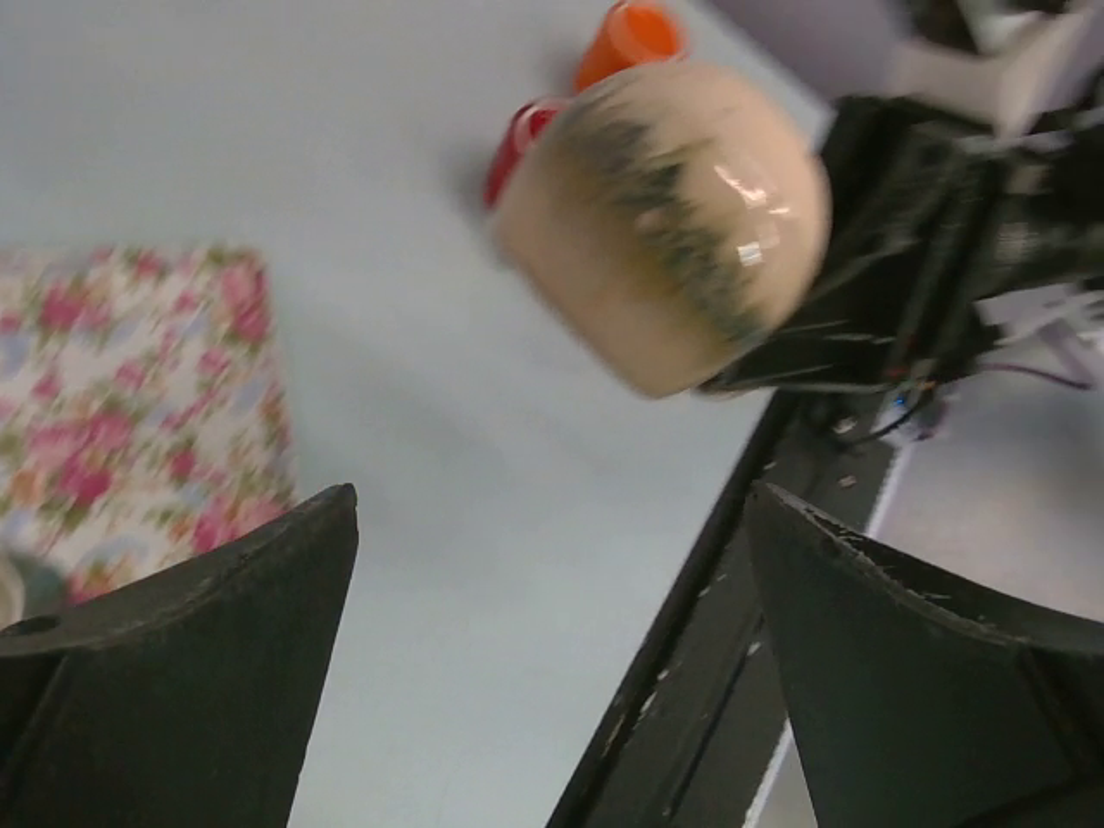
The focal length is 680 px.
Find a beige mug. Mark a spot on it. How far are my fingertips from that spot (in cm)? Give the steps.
Where the fingertips would meet: at (549, 499), depth ≈ 14.9 cm
Beige mug: at (664, 218), depth ≈ 18.7 cm
Forward = object depth - fingertip depth = 18.7 - 14.9 = 3.8 cm
Right of the fingertips ≈ 3.2 cm
Down from the fingertips ≈ -7.3 cm
Total distance = √(forward² + right² + down²) = √(3.8² + 3.2² + (-7.3)²) = 8.8 cm
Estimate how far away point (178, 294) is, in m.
0.493
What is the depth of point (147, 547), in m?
0.446
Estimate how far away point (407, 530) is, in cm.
50.5
